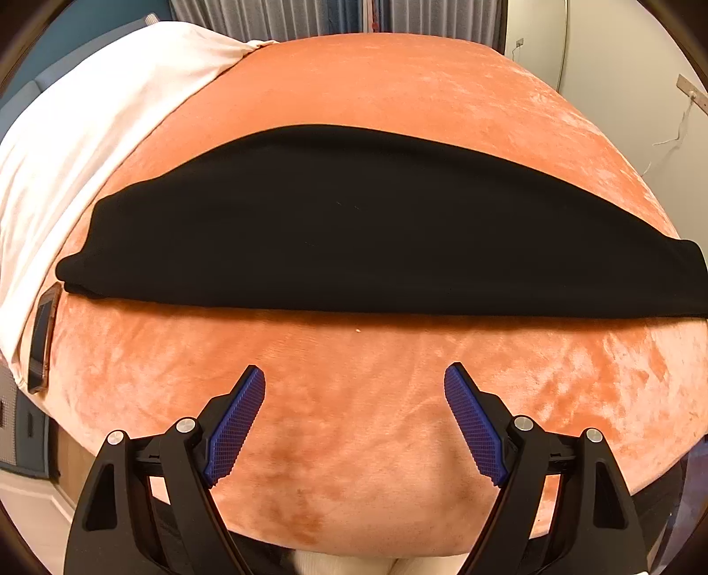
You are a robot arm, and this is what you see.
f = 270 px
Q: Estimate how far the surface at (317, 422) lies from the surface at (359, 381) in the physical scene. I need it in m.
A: 0.034 m.
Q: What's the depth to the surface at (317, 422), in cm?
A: 14.5 cm.
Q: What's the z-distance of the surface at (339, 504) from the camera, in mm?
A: 121 mm.
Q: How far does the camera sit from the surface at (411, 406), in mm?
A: 147 mm.
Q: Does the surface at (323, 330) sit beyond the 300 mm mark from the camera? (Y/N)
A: N.
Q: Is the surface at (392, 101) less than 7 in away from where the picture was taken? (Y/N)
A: N.
